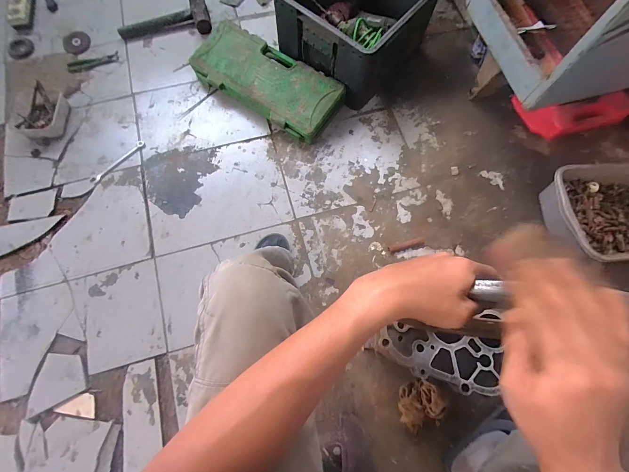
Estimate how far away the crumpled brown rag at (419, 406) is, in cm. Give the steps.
Edges: (416, 378), (416, 433)
Real span ≈ 12.6 cm
Span in pixels = 433 − 378 = 55 px
Focal length ≈ 300 px
Depth = focal length × real span ÷ span in pixels = 300 × 12.6 ÷ 55 = 68.7 cm
